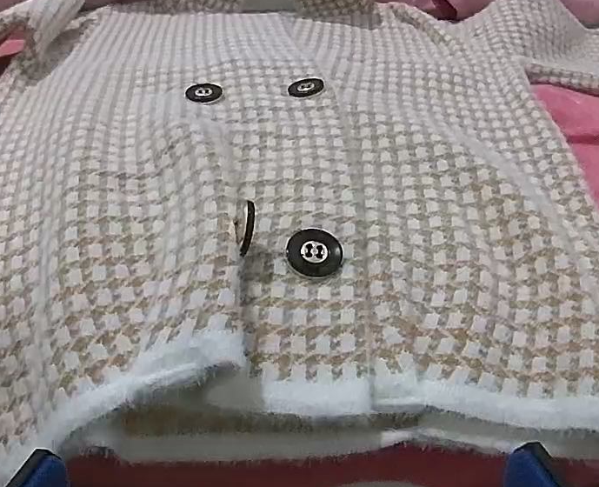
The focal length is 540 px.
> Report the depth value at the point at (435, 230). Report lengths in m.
Approximately 0.288 metres
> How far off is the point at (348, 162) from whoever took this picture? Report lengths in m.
Approximately 0.329 metres
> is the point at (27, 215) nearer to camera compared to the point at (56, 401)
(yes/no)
No
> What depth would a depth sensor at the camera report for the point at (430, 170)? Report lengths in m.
Approximately 0.330 metres
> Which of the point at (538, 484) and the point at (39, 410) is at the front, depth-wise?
The point at (538, 484)
